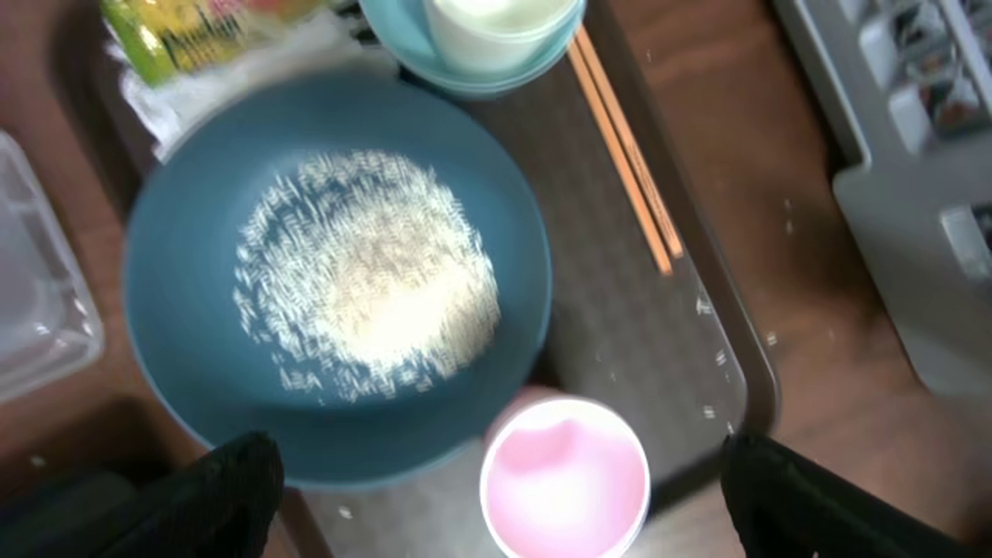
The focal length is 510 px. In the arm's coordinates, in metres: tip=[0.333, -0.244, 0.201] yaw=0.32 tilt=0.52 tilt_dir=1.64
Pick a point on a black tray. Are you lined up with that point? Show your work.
Black tray: pixel (662, 358)
Spot straight below the gripper: (448, 354)
Gap right in the image: about 0.133 m
Gap up in the image: about -0.004 m
Image right, in the arm's axes = (cos(yaw), sin(yaw)) = (cos(0.32), sin(0.32)) = (0.949, 0.315)
Image up, in the arm's axes = (-sin(yaw), cos(yaw)) = (-0.315, 0.949)
Move = gap right * image right + gap up * image up = 0.133 * (0.949, 0.315) + (-0.004) * (-0.315, 0.949) = (0.127, 0.038) m
Goal = tip + move = (0.333, -0.244) + (0.127, 0.038) = (0.460, -0.206) m
Distance to move = sqrt(0.127^2 + 0.038^2) = 0.133 m
Lined up (within 0.02 m)? 0.133 >= 0.02, so no
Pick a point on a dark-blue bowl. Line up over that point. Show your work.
Dark-blue bowl: pixel (352, 444)
Spot straight below the gripper: (448, 354)
Gap right in the image: about -0.050 m
Gap up in the image: about -0.046 m
Image right, in the arm's axes = (cos(yaw), sin(yaw)) = (cos(0.32), sin(0.32)) = (0.949, 0.315)
Image up, in the arm's axes = (-sin(yaw), cos(yaw)) = (-0.315, 0.949)
Move = gap right * image right + gap up * image up = -0.050 * (0.949, 0.315) + (-0.046) * (-0.315, 0.949) = (-0.033, -0.059) m
Goal = tip + move = (0.333, -0.244) + (-0.033, -0.059) = (0.300, -0.303) m
Distance to move = sqrt((-0.033)^2 + (-0.059)^2) = 0.068 m
Lined up before moving (within 0.02 m)? 0.068 >= 0.02, so no
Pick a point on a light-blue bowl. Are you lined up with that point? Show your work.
Light-blue bowl: pixel (411, 30)
Spot straight below the gripper: (448, 354)
Gap right in the image: about -0.024 m
Gap up in the image: about 0.170 m
Image right, in the arm's axes = (cos(yaw), sin(yaw)) = (cos(0.32), sin(0.32)) = (0.949, 0.315)
Image up, in the arm's axes = (-sin(yaw), cos(yaw)) = (-0.315, 0.949)
Move = gap right * image right + gap up * image up = -0.024 * (0.949, 0.315) + 0.170 * (-0.315, 0.949) = (-0.076, 0.154) m
Goal = tip + move = (0.333, -0.244) + (-0.076, 0.154) = (0.257, -0.090) m
Distance to move = sqrt((-0.076)^2 + 0.154^2) = 0.172 m
Lined up (within 0.02 m)? 0.172 >= 0.02, so no
